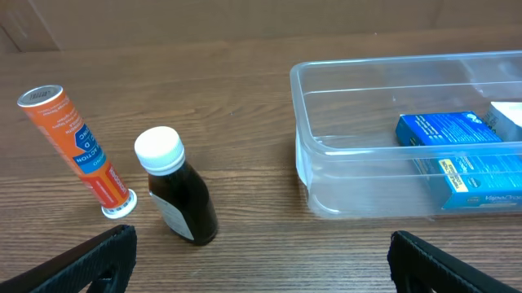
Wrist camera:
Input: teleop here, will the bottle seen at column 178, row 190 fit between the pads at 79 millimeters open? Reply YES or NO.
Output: YES.
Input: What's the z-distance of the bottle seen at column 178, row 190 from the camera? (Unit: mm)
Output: 190 millimeters.
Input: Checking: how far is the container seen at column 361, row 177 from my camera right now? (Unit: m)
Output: 0.204 meters.
